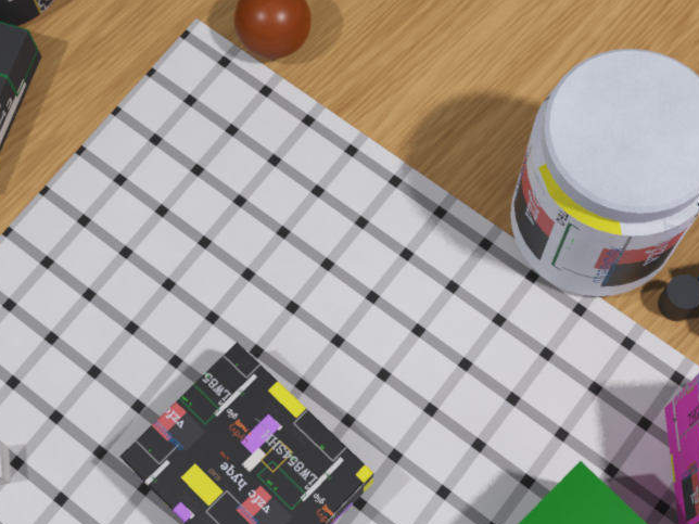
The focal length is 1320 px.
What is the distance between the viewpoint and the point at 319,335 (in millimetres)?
640

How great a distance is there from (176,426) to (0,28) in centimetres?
22.7

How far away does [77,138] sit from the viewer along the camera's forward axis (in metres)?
0.677

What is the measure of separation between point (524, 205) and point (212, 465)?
18.6 centimetres

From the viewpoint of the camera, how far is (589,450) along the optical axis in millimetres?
621

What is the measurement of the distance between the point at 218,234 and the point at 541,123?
177 mm

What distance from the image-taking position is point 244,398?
1.971 feet

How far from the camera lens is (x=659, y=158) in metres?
0.549

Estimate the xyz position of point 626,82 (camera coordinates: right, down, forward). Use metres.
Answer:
(0.118, -0.076, 0.561)

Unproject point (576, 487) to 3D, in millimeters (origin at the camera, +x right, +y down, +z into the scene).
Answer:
(96, 95, 558)

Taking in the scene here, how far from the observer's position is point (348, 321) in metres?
0.643

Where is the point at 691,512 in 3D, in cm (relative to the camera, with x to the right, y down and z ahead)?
(15.1, 11.1, 58.4)

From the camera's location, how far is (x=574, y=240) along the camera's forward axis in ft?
1.908

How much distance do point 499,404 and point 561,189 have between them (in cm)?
12.2

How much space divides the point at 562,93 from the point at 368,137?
0.465 feet

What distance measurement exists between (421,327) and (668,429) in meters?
0.125

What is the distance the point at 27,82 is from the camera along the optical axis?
2.242 feet

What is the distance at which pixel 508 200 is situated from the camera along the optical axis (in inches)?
26.13
